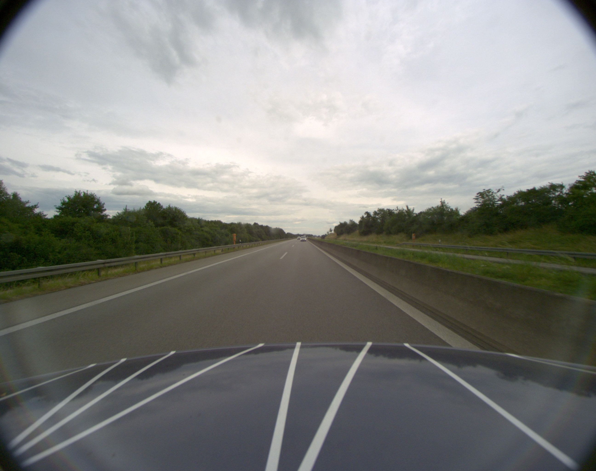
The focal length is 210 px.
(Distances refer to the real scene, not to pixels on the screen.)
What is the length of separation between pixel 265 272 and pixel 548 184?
1099 inches

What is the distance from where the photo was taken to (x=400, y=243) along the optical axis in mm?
40482

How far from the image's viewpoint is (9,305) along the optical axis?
221 inches

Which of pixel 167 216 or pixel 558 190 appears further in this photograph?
pixel 167 216

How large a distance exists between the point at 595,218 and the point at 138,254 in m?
51.5

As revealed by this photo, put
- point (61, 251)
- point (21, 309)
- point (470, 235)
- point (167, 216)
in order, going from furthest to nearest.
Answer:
point (167, 216) → point (470, 235) → point (61, 251) → point (21, 309)

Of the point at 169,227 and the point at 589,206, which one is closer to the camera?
the point at 589,206

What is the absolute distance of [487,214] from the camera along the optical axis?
2510cm

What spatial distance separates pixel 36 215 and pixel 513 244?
61801 mm

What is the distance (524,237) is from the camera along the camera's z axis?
795 inches

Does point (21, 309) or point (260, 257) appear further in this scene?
point (260, 257)

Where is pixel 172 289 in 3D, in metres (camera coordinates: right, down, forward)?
(-4.28, 1.73, 7.07)

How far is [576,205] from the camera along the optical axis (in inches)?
708

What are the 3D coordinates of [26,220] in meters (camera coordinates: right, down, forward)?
(-37.24, -2.39, 28.55)

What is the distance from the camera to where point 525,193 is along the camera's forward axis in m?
22.0

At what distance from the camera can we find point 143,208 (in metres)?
50.9

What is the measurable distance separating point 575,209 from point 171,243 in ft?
185

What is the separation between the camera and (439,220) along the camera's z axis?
33.8m

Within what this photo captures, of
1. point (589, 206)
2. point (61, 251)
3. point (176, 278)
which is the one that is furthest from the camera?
point (61, 251)

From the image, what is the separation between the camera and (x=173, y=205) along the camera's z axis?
5466 centimetres

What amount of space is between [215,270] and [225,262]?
3618mm

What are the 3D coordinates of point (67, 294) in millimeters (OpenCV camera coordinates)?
(-7415, 1824, 6708)

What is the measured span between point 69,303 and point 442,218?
41.8 meters
